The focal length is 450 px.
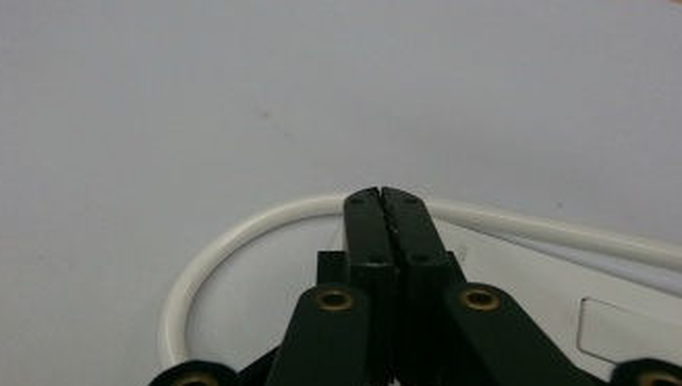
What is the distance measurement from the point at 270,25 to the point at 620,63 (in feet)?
0.532

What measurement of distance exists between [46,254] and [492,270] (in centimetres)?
13.9

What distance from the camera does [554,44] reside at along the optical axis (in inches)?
8.19

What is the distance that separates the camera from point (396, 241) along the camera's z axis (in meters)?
0.085

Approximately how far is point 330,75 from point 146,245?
0.341 feet

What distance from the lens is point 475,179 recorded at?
161 mm

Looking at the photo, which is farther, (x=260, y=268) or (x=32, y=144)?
(x=32, y=144)

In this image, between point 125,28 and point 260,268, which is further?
point 125,28

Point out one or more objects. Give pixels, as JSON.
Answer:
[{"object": "white cord", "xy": [245, 235]}]

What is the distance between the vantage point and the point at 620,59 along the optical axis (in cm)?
20.0

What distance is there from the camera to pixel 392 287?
0.255 feet

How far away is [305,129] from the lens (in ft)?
0.586

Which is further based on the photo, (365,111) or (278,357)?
(365,111)

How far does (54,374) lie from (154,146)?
8.6 centimetres

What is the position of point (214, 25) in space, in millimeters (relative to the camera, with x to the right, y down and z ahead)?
(-63, -83, 225)

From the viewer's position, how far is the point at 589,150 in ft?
0.551

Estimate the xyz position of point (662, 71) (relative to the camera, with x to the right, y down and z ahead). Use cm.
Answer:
(14.0, -5.3, 19.5)

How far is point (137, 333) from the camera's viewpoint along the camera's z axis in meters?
0.130
